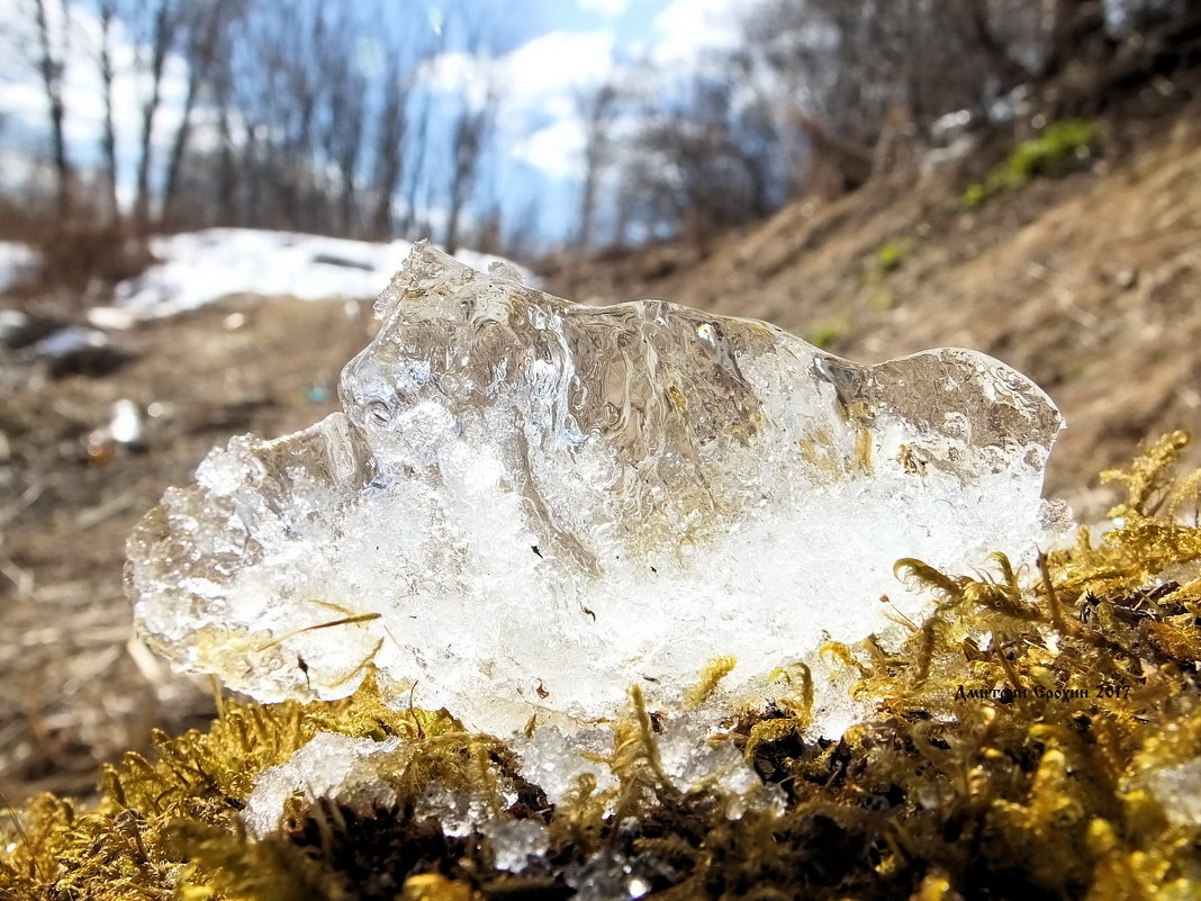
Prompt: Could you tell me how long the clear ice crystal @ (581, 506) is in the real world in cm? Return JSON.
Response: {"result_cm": 12}

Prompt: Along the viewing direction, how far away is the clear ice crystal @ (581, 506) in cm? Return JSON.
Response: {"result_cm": 15}

